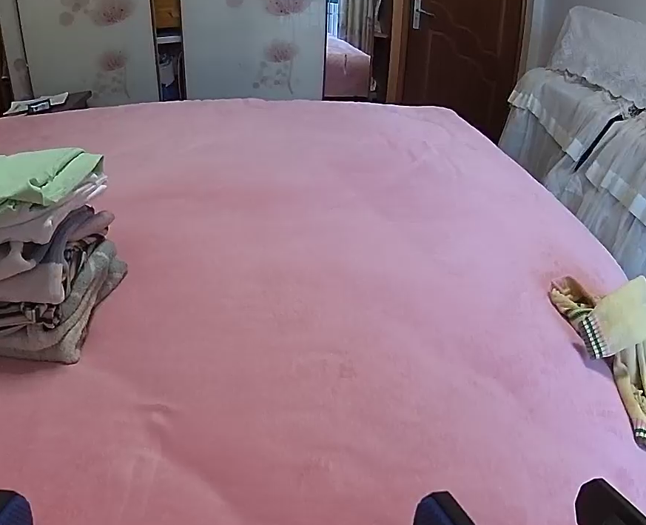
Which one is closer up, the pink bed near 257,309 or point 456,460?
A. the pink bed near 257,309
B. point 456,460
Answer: B
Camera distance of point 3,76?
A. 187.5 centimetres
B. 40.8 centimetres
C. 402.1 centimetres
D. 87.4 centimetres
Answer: A
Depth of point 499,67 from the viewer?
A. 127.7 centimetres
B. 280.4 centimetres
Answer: B
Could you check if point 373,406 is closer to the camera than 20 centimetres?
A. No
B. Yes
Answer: A
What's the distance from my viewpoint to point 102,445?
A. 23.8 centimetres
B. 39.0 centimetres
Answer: B
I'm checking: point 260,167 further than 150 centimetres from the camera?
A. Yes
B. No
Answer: B
